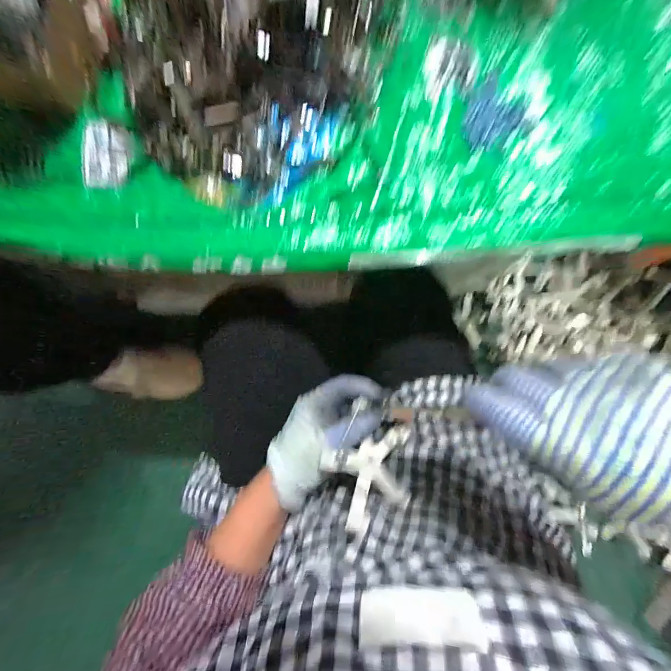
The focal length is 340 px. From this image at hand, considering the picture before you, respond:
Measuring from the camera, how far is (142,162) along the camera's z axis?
308 millimetres

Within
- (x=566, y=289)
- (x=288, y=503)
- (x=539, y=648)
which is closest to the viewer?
(x=539, y=648)

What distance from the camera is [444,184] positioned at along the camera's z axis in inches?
12.10

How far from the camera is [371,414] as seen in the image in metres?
0.31

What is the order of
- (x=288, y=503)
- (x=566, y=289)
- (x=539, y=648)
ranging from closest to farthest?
1. (x=539, y=648)
2. (x=288, y=503)
3. (x=566, y=289)

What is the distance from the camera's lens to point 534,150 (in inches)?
12.49

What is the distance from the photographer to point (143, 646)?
0.843 feet

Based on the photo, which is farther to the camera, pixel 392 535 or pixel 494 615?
pixel 392 535

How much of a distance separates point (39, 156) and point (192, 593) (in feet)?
1.32

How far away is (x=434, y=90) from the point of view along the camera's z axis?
1.016ft

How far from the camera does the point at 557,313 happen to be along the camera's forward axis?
2.110ft

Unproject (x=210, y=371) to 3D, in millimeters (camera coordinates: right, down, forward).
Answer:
(-145, 42, 395)

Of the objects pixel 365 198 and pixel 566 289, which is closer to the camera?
pixel 365 198

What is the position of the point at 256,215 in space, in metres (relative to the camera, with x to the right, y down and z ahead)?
(-0.070, -0.106, 0.300)

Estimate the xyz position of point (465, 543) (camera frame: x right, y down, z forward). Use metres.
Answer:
(0.110, 0.177, 0.287)

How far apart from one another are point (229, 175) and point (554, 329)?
63.8cm

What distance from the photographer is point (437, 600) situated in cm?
19.3

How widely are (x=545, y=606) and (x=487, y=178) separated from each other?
0.32m

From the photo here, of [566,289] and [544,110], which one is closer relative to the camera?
[544,110]

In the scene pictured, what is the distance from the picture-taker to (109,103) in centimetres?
30.5

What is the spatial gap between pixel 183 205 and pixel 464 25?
0.31 meters

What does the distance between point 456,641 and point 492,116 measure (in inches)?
15.78

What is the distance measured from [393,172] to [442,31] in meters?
0.14
